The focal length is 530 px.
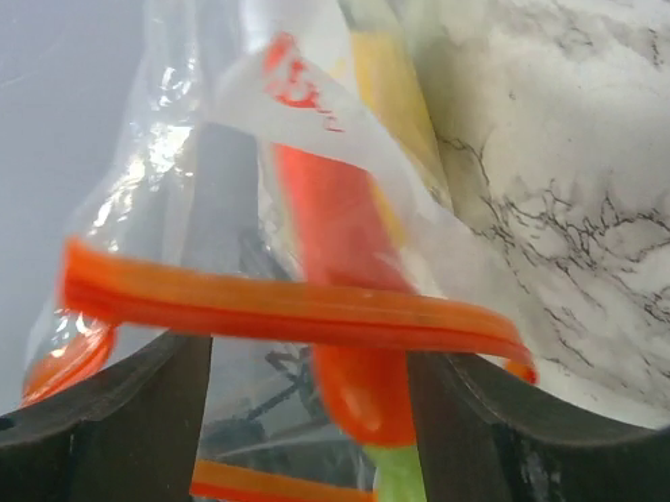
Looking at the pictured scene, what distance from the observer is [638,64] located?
0.555ft

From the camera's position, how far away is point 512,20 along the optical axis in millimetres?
210

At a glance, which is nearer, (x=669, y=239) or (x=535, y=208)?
(x=669, y=239)

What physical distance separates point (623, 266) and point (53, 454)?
18.7 cm

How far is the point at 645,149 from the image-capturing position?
0.173 metres

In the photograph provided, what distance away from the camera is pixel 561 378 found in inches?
8.86

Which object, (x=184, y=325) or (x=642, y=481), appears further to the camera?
(x=184, y=325)

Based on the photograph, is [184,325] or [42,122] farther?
[42,122]

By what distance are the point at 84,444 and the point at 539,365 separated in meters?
0.208

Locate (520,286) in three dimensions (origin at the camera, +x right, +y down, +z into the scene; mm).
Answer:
(83, 16, 237)

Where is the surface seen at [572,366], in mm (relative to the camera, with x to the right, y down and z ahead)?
(98, 48, 219)

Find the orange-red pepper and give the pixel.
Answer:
(343, 265)

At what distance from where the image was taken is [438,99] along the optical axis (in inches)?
10.28

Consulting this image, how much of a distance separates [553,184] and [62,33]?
1.396ft

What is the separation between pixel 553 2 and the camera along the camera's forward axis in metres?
0.192

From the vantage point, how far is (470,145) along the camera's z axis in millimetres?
247

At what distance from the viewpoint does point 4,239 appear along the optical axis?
51.1 centimetres

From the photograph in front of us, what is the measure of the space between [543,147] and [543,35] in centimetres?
4.2

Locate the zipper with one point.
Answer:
(297, 312)
